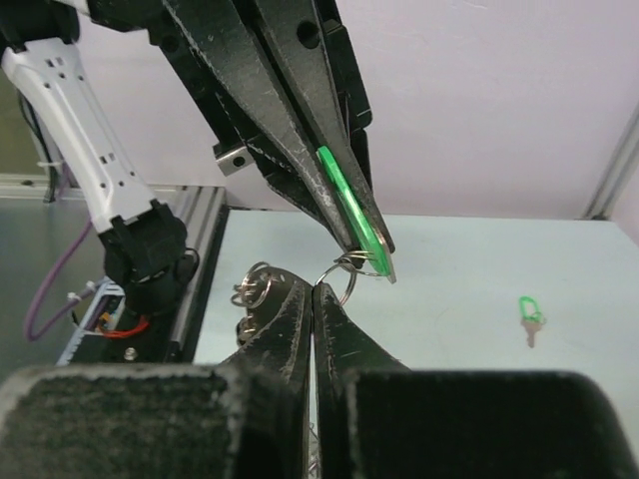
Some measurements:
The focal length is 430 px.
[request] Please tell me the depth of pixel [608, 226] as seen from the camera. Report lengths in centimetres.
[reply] 77.0 centimeters
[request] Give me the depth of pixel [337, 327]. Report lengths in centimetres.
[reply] 9.9 centimeters
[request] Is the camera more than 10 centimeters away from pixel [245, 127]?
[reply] yep
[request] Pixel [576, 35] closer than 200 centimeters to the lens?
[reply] yep
